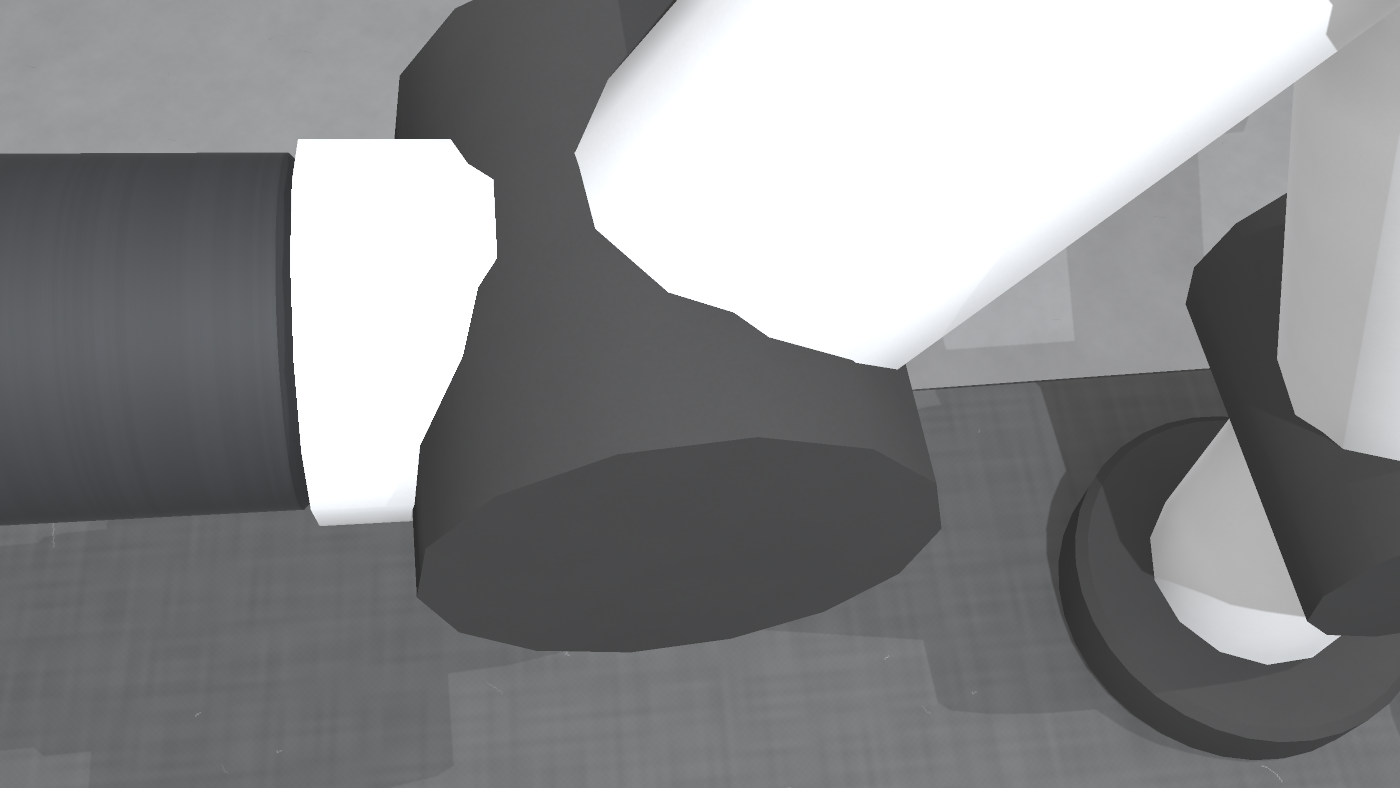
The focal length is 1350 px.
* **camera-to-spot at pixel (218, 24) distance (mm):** 1751
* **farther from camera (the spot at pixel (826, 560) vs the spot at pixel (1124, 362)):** spot at pixel (1124, 362)
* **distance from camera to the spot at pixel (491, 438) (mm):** 232
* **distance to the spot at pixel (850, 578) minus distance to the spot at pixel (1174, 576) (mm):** -220
